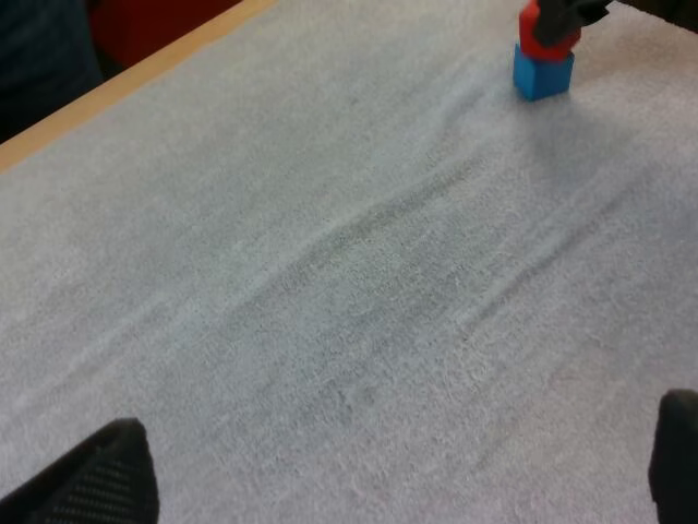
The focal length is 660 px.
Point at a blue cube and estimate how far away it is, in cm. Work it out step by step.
Position in the image: (539, 79)
Edges: (513, 70), (569, 79)
Size in pixels = sqrt((569 - 513)^2 + (79 - 70)^2) = 57 px
True size ≈ 4.8 cm
Depth = focal length * true size / size in pixels = 660 * 4.8 / 57 = 55.6 cm
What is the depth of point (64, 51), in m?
0.745
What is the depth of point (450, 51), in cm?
62.8
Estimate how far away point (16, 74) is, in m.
0.716
